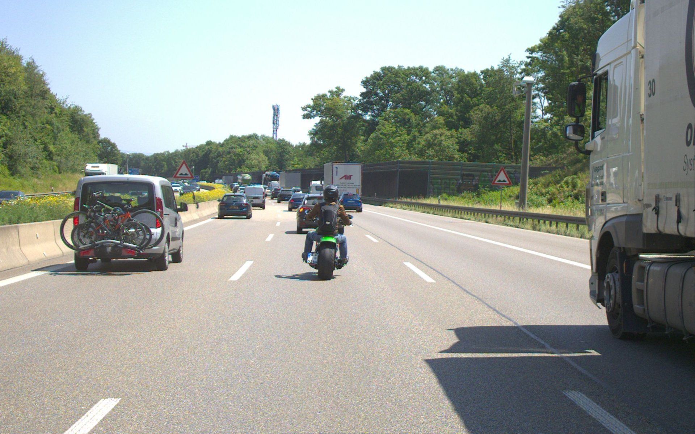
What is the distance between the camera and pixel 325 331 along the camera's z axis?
44.8ft

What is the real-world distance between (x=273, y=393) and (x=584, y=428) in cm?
248

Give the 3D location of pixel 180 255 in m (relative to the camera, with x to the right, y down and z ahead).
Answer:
(-3.41, 0.89, 25.72)

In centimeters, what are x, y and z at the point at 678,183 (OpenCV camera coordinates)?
(290, -26, 1079)

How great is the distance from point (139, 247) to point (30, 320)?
706cm

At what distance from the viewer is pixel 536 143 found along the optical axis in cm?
6892

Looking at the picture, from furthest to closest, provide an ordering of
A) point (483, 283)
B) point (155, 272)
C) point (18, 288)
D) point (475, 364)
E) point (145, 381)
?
point (155, 272) > point (483, 283) > point (18, 288) > point (475, 364) > point (145, 381)

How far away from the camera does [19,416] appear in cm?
835

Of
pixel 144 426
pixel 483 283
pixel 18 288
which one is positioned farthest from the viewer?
pixel 483 283

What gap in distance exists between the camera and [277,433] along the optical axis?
780 centimetres

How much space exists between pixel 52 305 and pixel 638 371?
8.59 m

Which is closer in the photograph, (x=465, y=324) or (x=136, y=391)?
(x=136, y=391)

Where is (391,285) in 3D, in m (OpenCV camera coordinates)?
(0.76, 1.20, 20.46)

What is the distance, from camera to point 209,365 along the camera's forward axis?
10862 mm

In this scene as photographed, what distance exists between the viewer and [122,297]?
1769 cm

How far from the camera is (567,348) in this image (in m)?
12.5

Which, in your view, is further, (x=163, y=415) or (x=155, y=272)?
(x=155, y=272)

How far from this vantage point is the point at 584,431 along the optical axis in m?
8.02

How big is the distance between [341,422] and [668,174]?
4.63 metres

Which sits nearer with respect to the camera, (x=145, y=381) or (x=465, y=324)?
(x=145, y=381)

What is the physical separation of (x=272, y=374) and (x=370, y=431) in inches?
99.7

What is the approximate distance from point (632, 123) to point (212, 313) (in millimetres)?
5834

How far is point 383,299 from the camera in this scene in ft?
58.3
